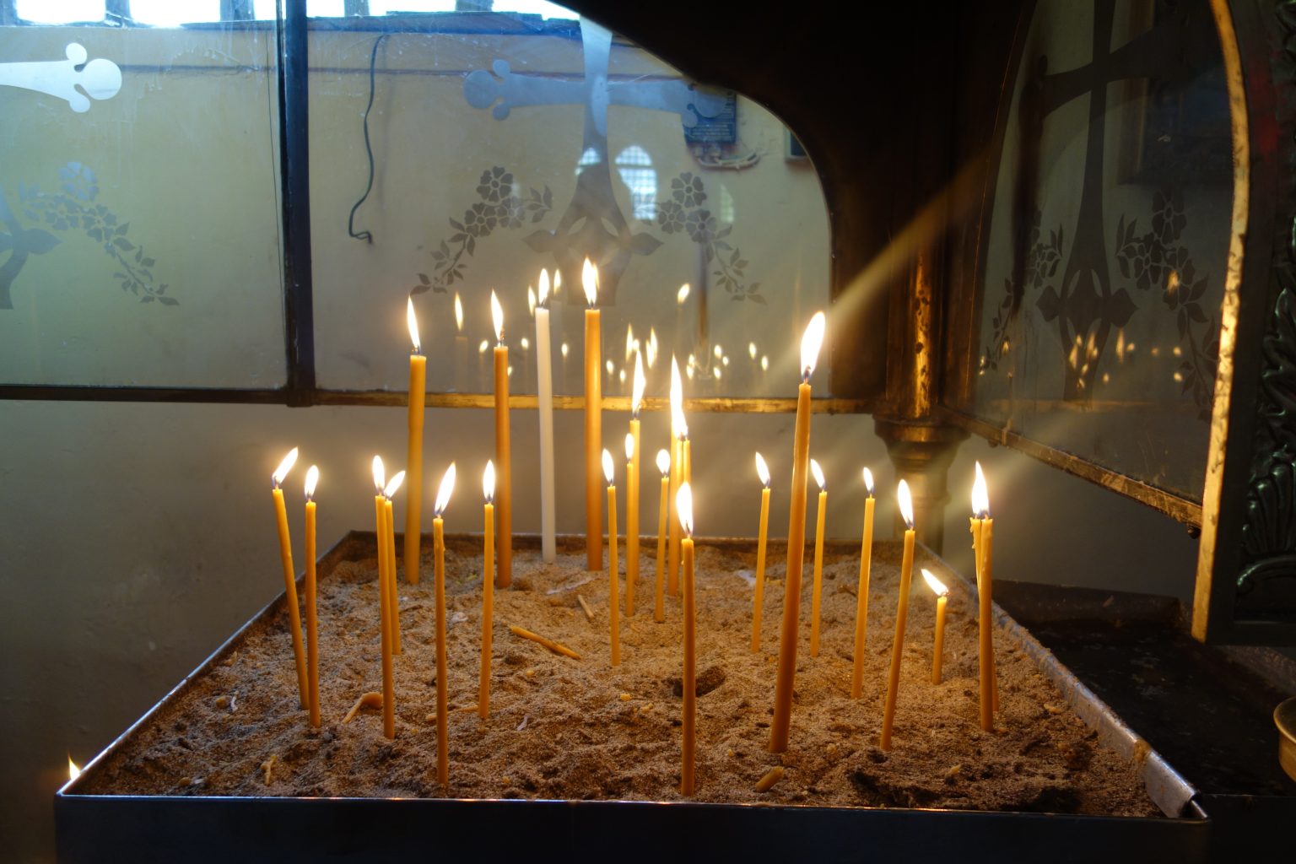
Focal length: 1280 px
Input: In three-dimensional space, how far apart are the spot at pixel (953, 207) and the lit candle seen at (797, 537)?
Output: 43.1cm
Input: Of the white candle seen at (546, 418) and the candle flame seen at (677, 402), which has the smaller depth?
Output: the candle flame
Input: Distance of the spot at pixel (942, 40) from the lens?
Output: 98.5cm
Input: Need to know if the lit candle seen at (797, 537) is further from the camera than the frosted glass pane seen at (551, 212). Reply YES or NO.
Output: NO
